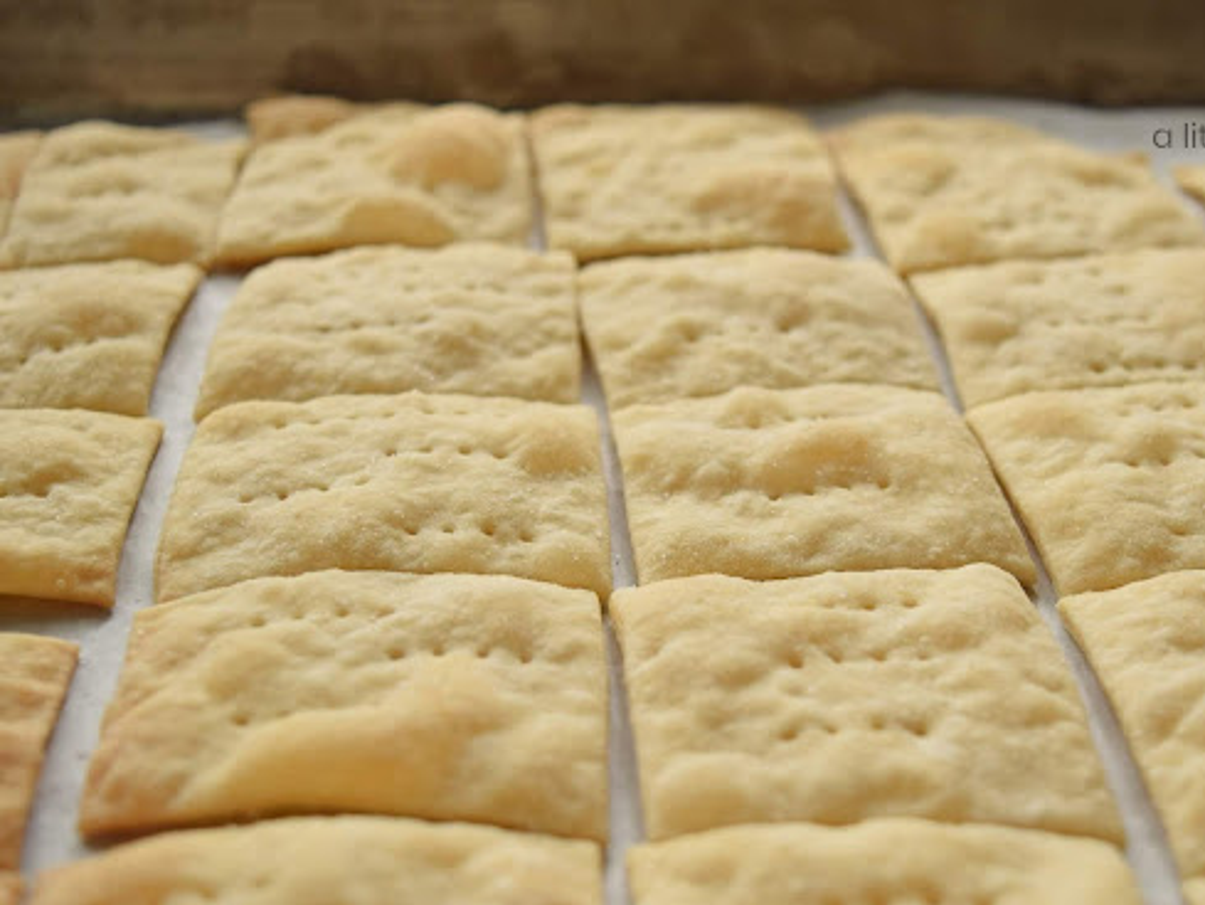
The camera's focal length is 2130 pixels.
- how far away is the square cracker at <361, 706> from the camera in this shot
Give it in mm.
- Approximately 211 millimetres.
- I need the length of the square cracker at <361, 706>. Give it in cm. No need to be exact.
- It comes to about 5 centimetres.
